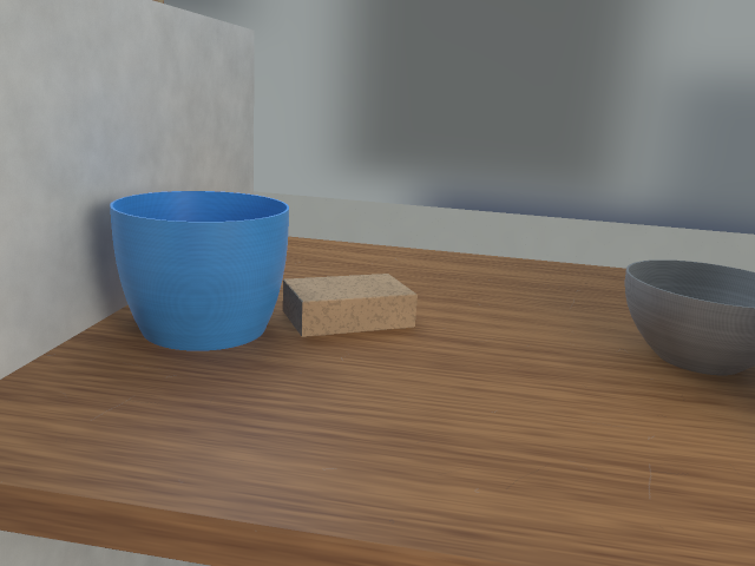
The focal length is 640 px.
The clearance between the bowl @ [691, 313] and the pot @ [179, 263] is 11.8 inches.
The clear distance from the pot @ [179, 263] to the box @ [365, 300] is 0.5 inches.
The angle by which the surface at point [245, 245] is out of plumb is 2°.
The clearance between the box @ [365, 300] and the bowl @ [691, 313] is 7.3 inches.
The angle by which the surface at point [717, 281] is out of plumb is 10°.
